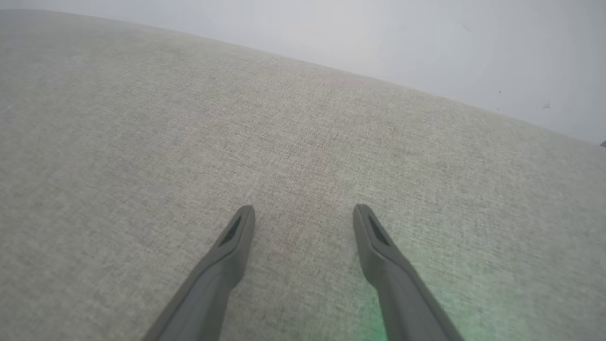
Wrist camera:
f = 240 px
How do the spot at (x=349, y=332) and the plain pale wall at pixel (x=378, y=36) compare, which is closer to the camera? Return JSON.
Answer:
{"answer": "spot at (x=349, y=332)"}
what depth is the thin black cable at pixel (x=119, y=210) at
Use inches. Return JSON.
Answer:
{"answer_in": null}
